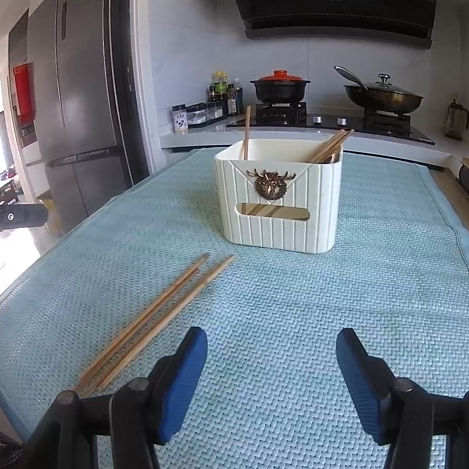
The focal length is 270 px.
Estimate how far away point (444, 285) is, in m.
0.292
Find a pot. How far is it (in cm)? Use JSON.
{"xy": [278, 88], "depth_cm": 89.4}
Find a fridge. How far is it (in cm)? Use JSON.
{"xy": [101, 95], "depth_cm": 77.5}
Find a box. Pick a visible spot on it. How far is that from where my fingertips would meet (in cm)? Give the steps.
Where the fingertips would meet: pixel (272, 334), depth ≈ 12.9 cm
Box: pixel (278, 199), depth ≈ 32.0 cm
Forward = object depth - fingertip depth = 32.0 - 12.9 = 19.1 cm
Right of the fingertips ≈ 0.8 cm
Down from the fingertips ≈ -11.1 cm
Distance = √(forward² + right² + down²) = √(19.1² + 0.8² + (-11.1)²) = 22.1 cm
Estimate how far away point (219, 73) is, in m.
1.099
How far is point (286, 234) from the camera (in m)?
0.350
